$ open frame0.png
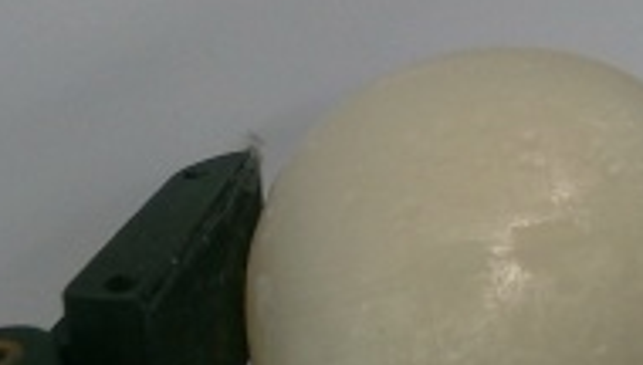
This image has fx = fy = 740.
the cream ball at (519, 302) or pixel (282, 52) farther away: Pixel (282, 52).
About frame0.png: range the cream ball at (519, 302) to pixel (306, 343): 0.022 m.
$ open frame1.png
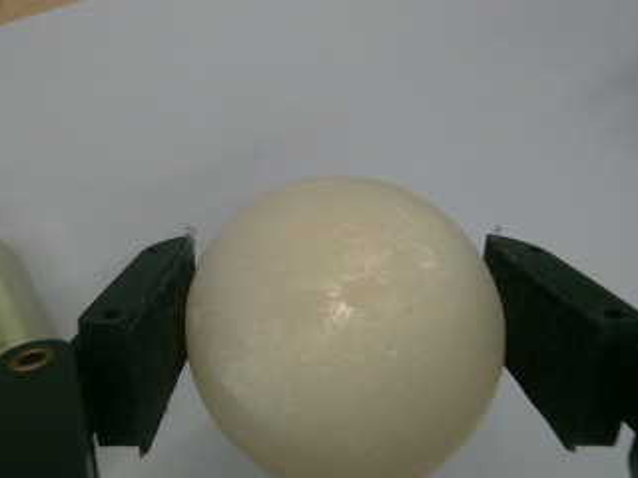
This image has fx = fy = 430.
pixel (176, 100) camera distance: 0.256 m.
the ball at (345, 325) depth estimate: 0.074 m.
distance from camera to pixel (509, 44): 0.309 m.
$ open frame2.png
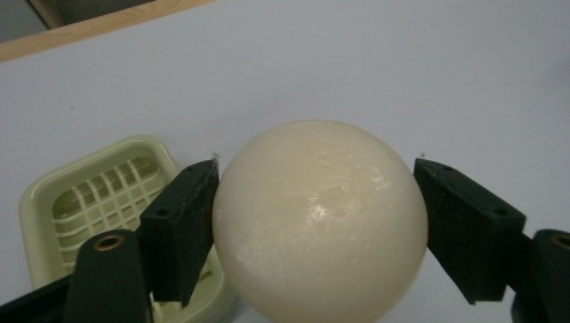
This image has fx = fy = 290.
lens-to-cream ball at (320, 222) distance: 0.073 m.
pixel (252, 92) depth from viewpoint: 0.255 m.
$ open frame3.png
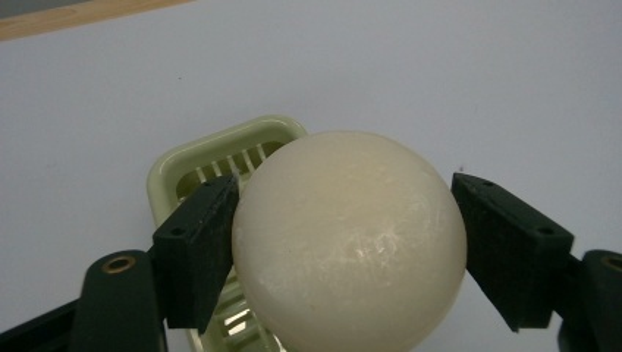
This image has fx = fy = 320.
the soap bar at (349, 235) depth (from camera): 0.073 m.
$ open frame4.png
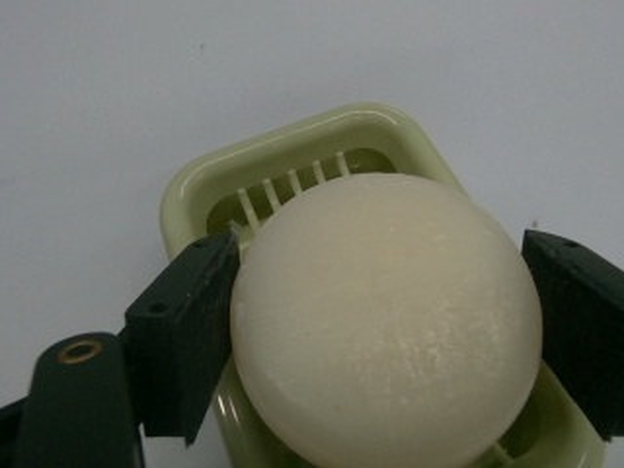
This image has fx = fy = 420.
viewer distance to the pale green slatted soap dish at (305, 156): 0.138 m.
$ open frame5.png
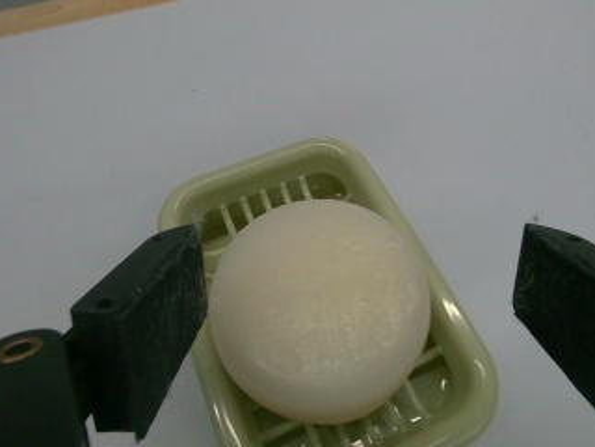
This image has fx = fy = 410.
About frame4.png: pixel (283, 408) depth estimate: 0.071 m.
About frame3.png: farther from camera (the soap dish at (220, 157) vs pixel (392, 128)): Pixel (392, 128).
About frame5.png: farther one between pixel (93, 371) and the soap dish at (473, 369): The soap dish at (473, 369).
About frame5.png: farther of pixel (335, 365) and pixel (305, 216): Pixel (305, 216).
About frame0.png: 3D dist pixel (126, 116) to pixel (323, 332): 0.077 m.
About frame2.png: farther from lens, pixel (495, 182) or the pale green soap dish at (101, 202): Pixel (495, 182).
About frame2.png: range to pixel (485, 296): 0.070 m.
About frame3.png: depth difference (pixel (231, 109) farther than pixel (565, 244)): 0.153 m.
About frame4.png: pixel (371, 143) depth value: 0.140 m.
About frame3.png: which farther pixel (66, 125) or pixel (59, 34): Pixel (59, 34).
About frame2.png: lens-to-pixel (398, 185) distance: 0.080 m.
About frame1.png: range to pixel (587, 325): 0.070 m.
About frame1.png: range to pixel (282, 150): 0.241 m.
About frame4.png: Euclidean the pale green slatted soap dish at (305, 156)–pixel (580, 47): 0.146 m.
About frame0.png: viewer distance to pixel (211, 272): 0.081 m.
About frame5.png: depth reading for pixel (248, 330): 0.113 m.
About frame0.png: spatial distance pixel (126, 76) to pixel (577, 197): 0.096 m.
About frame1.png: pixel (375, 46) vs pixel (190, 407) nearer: Pixel (190, 407).
